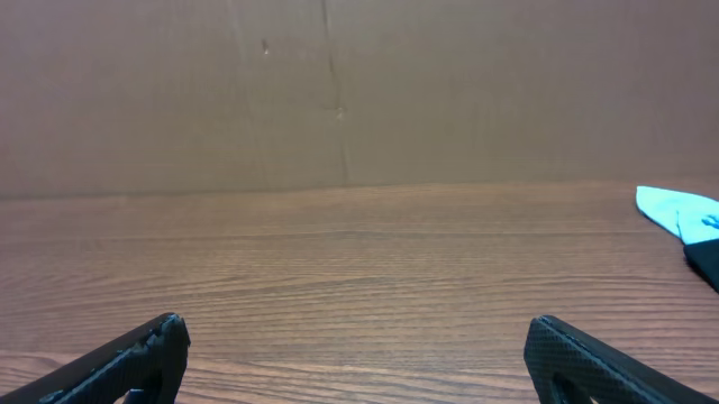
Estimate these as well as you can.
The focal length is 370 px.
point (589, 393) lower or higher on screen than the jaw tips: Lower.
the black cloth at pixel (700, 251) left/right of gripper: Right.
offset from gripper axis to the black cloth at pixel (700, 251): 352 millimeters to the right / 131 millimeters down.
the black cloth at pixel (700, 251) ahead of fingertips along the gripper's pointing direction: 246 millimeters.
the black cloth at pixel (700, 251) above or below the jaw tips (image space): Above.
